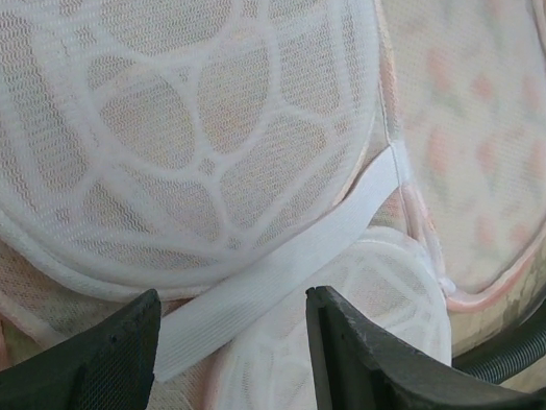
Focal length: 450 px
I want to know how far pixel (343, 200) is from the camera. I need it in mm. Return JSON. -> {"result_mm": 179}
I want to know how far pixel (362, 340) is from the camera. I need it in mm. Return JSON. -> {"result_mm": 97}
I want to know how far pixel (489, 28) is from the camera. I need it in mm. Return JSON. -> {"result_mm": 275}
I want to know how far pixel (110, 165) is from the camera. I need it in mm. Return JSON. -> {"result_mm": 145}
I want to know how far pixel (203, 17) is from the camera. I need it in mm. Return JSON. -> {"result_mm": 156}
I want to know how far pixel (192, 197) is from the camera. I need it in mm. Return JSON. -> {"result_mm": 161}
